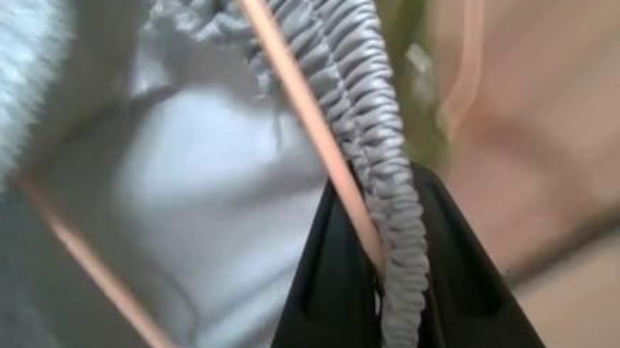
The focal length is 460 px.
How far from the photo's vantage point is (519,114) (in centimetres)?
65.7

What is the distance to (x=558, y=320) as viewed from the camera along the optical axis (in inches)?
32.52

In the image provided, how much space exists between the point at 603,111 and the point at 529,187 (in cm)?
16.3

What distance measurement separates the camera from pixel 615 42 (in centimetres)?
54.7

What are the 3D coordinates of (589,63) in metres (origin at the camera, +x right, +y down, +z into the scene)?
(0.369, -0.146, 0.574)

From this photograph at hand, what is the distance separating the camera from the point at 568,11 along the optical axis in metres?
0.557

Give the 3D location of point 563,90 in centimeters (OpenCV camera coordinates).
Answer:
(35.1, -11.6, 60.8)

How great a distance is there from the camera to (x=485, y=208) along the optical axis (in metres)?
0.767

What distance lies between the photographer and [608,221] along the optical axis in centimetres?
67.0

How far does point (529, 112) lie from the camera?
25.51 inches

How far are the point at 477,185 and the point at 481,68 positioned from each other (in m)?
0.209

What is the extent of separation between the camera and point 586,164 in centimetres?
64.1

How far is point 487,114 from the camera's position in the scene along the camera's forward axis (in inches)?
26.84

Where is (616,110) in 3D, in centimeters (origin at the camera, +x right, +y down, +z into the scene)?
(41.5, -8.7, 58.4)
